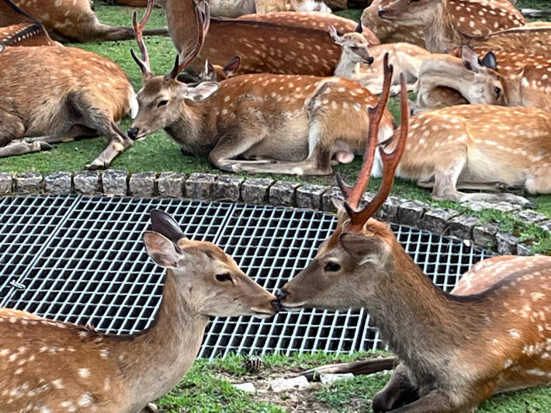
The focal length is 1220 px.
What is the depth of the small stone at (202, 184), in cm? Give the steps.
Opposite edges: (185, 181), (214, 181)
Actual span ≈ 16.5 cm
Span in the image = 214 - 185 = 29 px
Distance = focal length × actual span / span in the image = 1220 × 16.5 / 29 = 694.1 cm
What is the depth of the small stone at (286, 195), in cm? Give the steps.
Opposite edges: (269, 203), (300, 184)
Actual span ≈ 20.5 cm
Span in the image = √((300 - 269)² + (203 - 184)²) = 36 px
Distance = focal length × actual span / span in the image = 1220 × 20.5 / 36 = 694.7 cm
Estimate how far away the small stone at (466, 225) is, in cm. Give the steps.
Opposite edges: (448, 223), (480, 223)
Actual span ≈ 16.3 cm
Span in the image = 480 - 448 = 32 px
Distance = focal length × actual span / span in the image = 1220 × 16.3 / 32 = 621.4 cm
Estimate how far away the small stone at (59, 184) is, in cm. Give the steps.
Opposite edges: (44, 183), (71, 183)
Actual span ≈ 16.1 cm
Span in the image = 71 - 44 = 27 px
Distance = focal length × actual span / span in the image = 1220 × 16.1 / 27 = 727.5 cm
